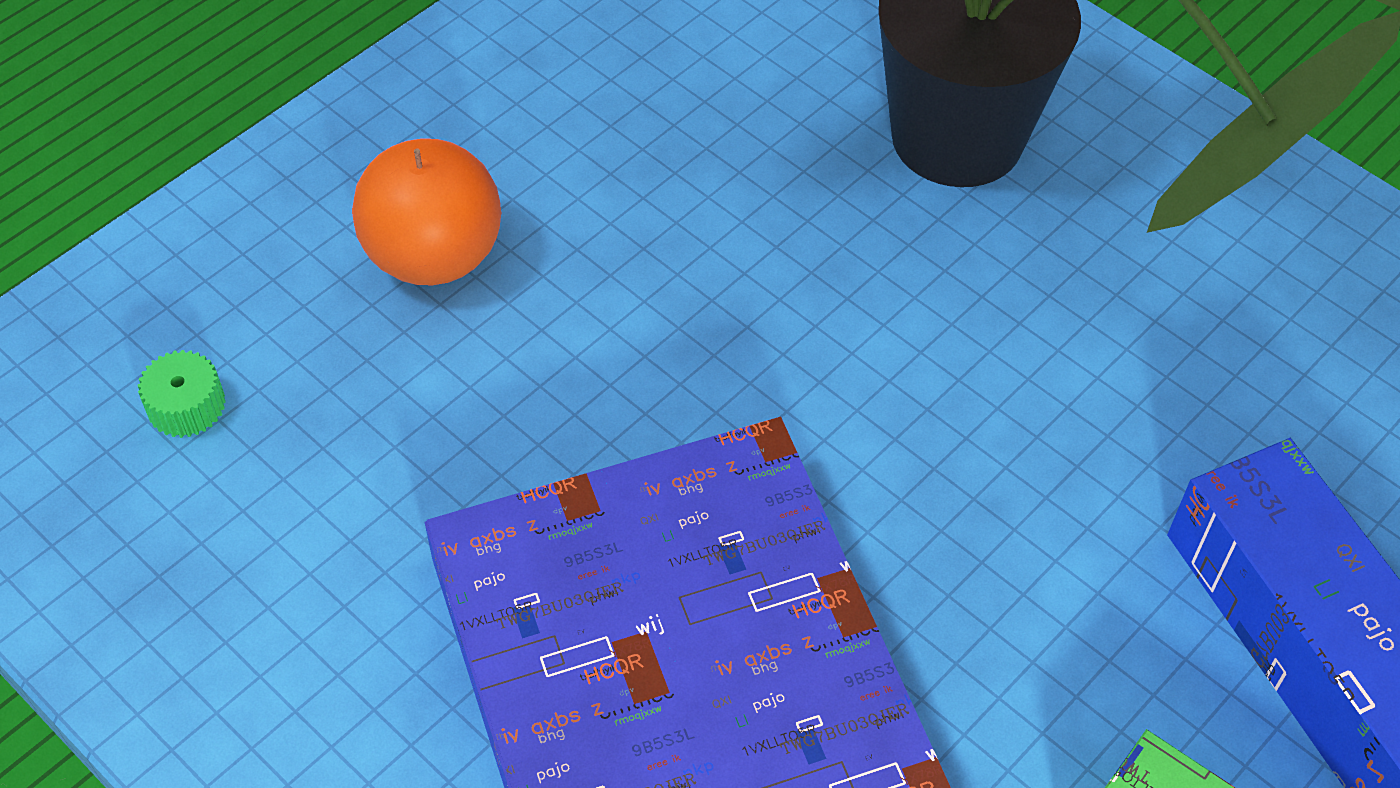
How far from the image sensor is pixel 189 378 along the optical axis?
805mm

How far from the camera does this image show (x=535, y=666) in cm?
71.5

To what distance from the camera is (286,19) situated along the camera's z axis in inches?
79.39

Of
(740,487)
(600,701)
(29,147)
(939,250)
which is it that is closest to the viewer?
(600,701)

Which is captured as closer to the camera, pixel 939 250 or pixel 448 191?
pixel 448 191

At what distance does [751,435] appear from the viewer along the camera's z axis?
30.51 inches

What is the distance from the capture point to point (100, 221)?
1855 mm

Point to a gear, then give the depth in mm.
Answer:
[181, 393], 801 mm

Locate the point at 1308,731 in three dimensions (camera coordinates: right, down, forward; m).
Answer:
(0.235, 0.131, 0.733)

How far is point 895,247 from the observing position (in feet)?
2.865

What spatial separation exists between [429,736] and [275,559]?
104 millimetres

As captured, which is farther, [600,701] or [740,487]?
[740,487]

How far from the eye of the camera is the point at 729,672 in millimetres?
714

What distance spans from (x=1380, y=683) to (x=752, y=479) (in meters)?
0.249

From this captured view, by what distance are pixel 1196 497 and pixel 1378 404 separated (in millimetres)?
129

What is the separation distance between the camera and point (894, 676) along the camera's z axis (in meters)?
0.714

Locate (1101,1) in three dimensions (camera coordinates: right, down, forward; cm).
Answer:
(43.3, -42.3, 204.5)

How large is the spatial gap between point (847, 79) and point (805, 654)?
334 millimetres
